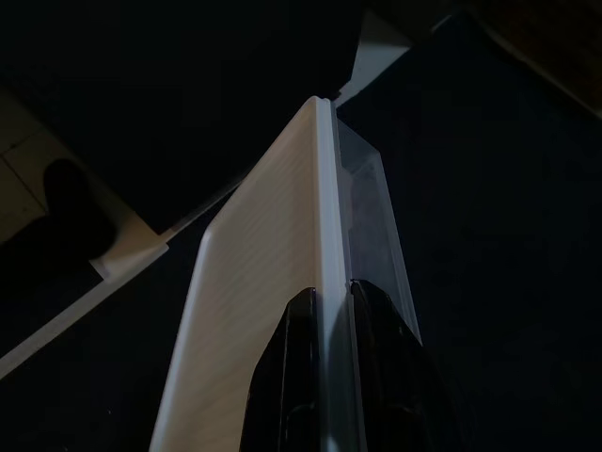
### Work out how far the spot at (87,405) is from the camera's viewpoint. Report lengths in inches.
Its depth is about 25.2in.

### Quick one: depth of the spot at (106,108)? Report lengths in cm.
It's 39.4cm away.

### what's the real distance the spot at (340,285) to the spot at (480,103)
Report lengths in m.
Around 0.901m.

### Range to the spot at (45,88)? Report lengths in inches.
13.1in, roughly.

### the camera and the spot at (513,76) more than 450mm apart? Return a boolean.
true

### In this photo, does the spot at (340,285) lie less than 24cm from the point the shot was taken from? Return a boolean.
true

